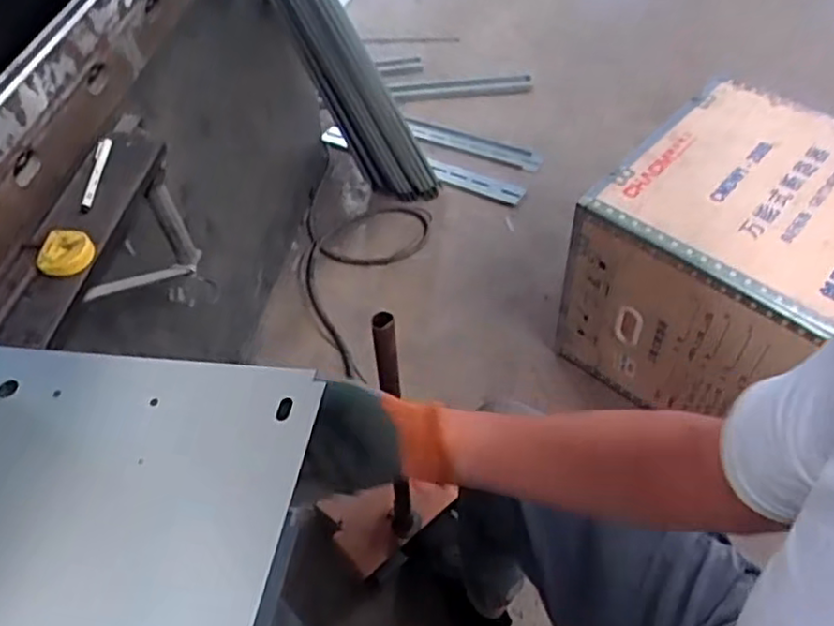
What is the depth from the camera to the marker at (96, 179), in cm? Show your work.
Edges: (107, 137), (82, 212)
Real size parallel to the image plane: about 11.1 cm
Size in the image = sqrt((107 - 82)^2 + (212 - 137)^2) = 79 px
Focal length: about 680 px
Depth = focal length * real size / size in the image = 680 * 11.1 / 79 = 95.5 cm
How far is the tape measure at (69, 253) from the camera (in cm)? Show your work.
Edges: (38, 253), (96, 253)
Real size parallel to the image plane: about 7.2 cm
Size in the image = 96 - 38 = 58 px
Depth = focal length * real size / size in the image = 680 * 7.2 / 58 = 84.4 cm
